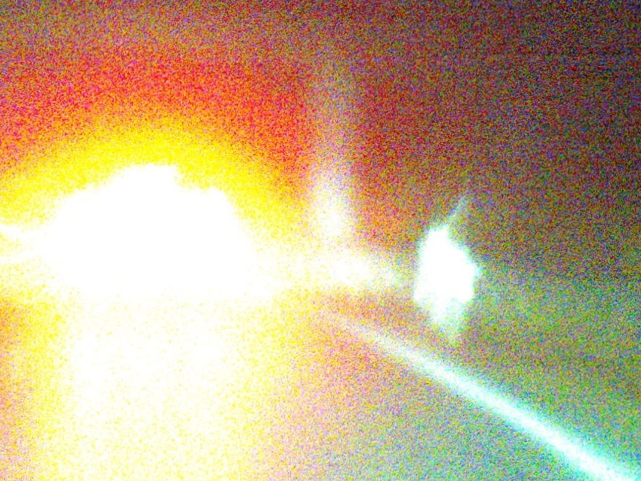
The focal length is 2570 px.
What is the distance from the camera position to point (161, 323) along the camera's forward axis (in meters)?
29.9

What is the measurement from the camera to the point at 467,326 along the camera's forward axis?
30.5 m

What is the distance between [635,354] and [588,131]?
20.9 metres

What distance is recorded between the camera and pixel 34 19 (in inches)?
2023

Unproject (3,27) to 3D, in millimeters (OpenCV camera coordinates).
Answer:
(-6347, -4238, 51330)

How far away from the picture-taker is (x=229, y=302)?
29.9 m

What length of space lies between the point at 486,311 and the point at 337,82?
29544 millimetres

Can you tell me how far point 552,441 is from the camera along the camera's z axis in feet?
55.5

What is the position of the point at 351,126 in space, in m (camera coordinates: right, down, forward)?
(0.73, -2.63, 59.77)

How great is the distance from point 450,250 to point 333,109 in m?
29.5

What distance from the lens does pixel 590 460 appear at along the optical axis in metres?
15.5

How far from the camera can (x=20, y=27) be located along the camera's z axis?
5161 centimetres

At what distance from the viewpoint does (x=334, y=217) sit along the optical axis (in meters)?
59.9

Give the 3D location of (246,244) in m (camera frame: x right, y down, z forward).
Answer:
(-0.86, 0.05, 29.83)

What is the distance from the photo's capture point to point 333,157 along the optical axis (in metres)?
59.8

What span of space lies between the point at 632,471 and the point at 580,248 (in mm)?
32451

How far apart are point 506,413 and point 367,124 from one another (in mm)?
40539
